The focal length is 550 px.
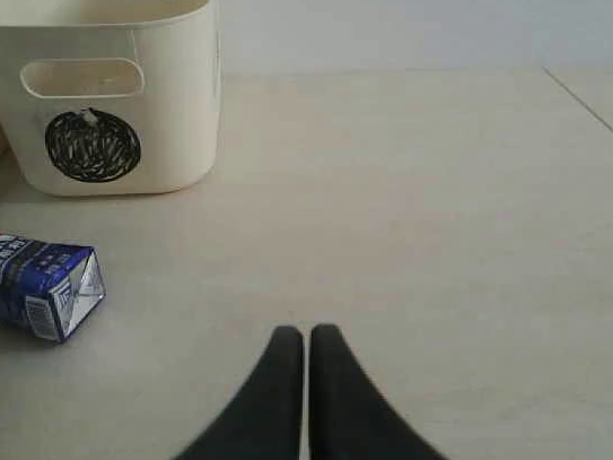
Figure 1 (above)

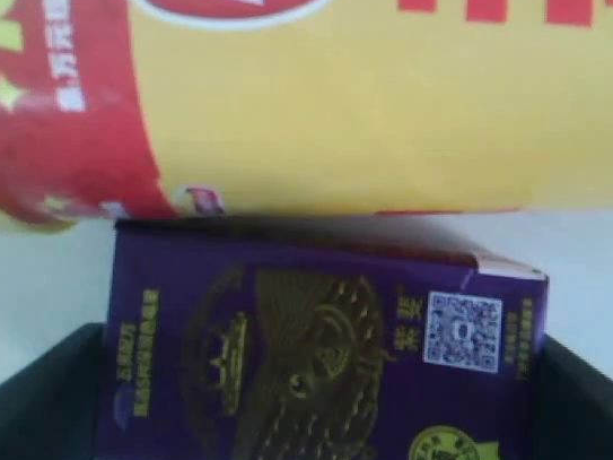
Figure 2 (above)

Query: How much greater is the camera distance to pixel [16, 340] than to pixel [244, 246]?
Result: approx. 1.5 in
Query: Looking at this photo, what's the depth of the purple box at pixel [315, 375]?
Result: approx. 4.2 in
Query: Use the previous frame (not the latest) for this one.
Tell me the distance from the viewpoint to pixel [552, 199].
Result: approx. 18.3 in
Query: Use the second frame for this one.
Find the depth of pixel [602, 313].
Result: approx. 5.4 in
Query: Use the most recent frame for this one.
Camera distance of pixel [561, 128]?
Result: approx. 3.0 in
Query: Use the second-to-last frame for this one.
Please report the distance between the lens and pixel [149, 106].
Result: approx. 16.1 in
